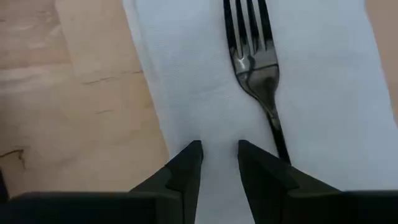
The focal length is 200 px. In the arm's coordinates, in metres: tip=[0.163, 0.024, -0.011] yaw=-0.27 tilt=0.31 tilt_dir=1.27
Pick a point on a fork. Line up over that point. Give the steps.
Fork: pixel (260, 74)
Going straight down, the gripper lands at: (219, 149)
Error right in the image ≈ 0.022 m
Error up in the image ≈ 0.040 m
Image right, in the arm's axes = (cos(yaw), sin(yaw)) = (cos(-0.27), sin(-0.27)) = (0.964, -0.267)
Image up, in the arm's axes = (-sin(yaw), cos(yaw)) = (0.267, 0.964)
Move = error right * image right + error up * image up = 0.022 * (0.964, -0.267) + 0.040 * (0.267, 0.964) = (0.032, 0.033) m
Goal = tip + move = (0.163, 0.024) + (0.032, 0.033) = (0.195, 0.057) m
Distance to move = sqrt(0.032^2 + 0.033^2) = 0.046 m
Lined up before the move (within 0.02 m)? 0.046 >= 0.02, so no
